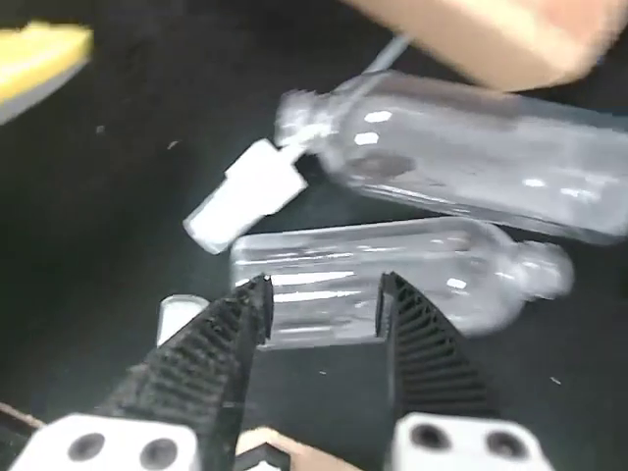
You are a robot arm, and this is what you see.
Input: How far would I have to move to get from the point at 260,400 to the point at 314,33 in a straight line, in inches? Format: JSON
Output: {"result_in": 6.0}
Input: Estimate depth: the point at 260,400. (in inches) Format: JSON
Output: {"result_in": 7.8}
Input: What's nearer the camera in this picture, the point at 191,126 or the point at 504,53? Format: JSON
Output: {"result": "point at 504,53"}
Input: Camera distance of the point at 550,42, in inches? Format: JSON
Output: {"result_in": 4.5}
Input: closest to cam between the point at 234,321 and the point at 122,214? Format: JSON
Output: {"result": "point at 234,321"}
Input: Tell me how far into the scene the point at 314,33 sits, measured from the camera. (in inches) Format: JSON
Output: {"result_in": 6.5}
